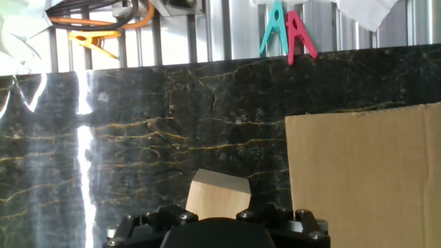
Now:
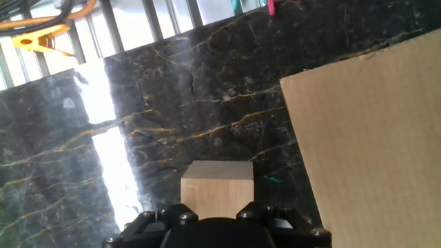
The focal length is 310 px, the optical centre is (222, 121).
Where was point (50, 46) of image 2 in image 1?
[99, 46]
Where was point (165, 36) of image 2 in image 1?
[198, 61]
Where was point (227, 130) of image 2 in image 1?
[232, 148]
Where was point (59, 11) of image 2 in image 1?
[115, 19]
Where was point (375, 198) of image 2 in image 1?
[342, 231]
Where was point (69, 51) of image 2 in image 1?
[115, 54]
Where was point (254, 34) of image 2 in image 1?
[272, 76]
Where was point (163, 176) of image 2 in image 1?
[170, 175]
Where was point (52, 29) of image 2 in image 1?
[106, 33]
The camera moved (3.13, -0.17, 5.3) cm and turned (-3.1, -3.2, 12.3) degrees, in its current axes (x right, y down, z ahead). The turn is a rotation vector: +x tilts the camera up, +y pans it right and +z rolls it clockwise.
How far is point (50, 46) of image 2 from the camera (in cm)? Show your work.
In image 1: (99, 46)
Lens distortion: small
Corrected for the turn = (99, 46) rotated by (3.1, 3.2, -12.3) degrees = (102, 56)
Shift in x = 102 − 50 = 52 px
Pixels from centre = 102 − 222 = -120 px
Depth = (focal length × move right − pixels from centre × move ahead) ÷ shift = (310 × 3.13 − (-120) × 5.3) ÷ 52 = (970.3 − (-636)) ÷ 52 = 1606.3 ÷ 52 = 30.9 cm
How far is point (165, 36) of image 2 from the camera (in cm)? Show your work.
In image 1: (198, 61)
Lens distortion: small
Corrected for the turn = (198, 61) rotated by (3.1, 3.2, -12.3) degrees = (201, 49)
Shift in x = 201 − 165 = 36 px
Pixels from centre = 201 − 222 = -21 px
Depth = (focal length × move right − pixels from centre × move ahead) ÷ shift = (310 × 3.13 − (-21) × 5.3) ÷ 36 = (970.3 − (-111.3)) ÷ 36 = 1081.6 ÷ 36 = 30.0 cm
